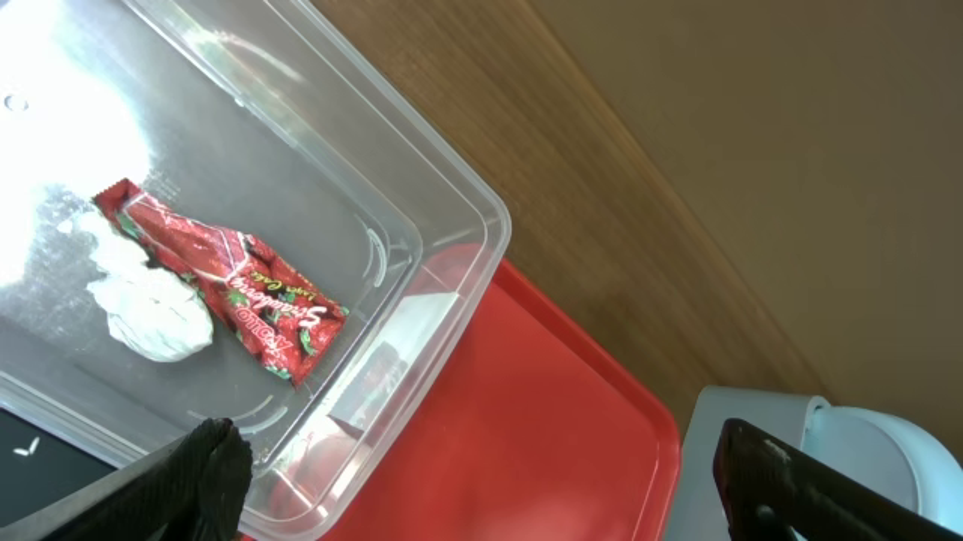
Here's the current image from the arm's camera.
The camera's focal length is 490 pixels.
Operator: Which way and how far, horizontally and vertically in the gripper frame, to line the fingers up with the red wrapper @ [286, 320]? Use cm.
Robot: left by 11.0 cm, then down by 7.3 cm
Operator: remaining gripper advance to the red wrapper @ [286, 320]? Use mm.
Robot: 163 mm
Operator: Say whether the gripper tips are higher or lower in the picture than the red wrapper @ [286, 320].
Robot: lower
